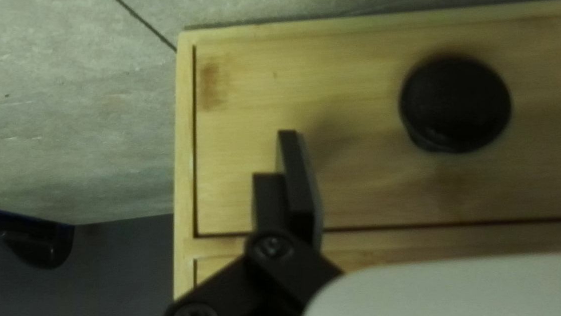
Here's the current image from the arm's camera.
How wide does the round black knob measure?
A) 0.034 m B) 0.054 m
A) 0.034 m

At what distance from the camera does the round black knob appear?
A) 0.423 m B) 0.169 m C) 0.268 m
B) 0.169 m

